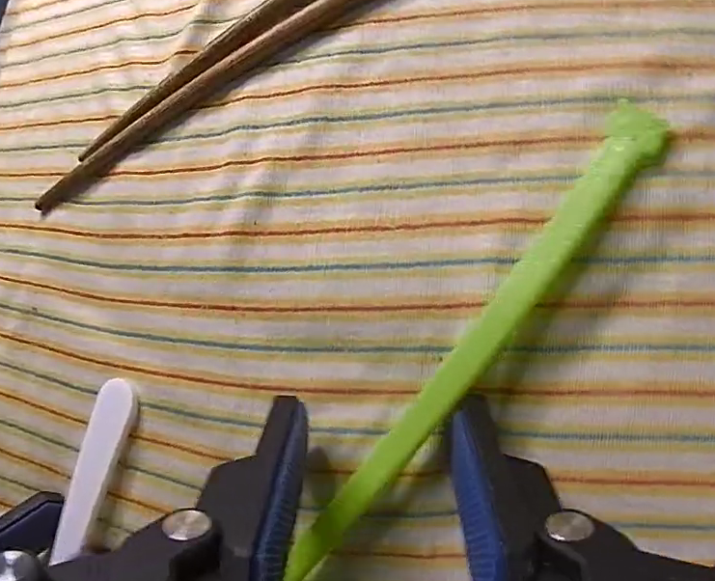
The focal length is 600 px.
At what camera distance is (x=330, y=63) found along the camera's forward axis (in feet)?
0.48

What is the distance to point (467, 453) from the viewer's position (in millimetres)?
103

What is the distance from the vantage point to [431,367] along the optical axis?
12.6 cm

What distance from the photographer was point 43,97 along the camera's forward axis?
189 mm

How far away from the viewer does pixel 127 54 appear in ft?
0.58

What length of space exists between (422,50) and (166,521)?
119 millimetres

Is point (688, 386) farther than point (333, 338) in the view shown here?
No

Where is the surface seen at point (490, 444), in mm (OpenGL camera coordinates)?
(24, -28, -104)

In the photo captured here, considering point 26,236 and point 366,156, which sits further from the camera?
point 26,236

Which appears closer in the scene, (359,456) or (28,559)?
(28,559)

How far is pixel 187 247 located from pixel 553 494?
110 mm

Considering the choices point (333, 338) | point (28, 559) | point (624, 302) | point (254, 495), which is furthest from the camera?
point (333, 338)

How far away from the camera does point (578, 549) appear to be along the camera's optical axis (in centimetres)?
7.4

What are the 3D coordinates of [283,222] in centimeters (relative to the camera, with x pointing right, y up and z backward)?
(-1.8, 1.7, -14.5)

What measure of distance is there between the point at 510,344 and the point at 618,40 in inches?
2.95

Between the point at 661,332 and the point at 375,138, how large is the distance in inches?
3.11

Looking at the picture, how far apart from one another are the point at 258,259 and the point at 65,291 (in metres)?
0.07

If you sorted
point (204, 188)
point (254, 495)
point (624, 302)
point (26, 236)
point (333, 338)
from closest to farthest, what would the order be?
point (254, 495) → point (624, 302) → point (333, 338) → point (204, 188) → point (26, 236)

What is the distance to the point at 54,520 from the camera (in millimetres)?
153

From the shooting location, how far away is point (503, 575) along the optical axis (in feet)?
0.24

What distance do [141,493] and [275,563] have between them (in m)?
0.08

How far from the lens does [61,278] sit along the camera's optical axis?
0.563ft

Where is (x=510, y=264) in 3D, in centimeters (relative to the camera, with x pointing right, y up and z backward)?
(3.2, 0.5, -12.3)
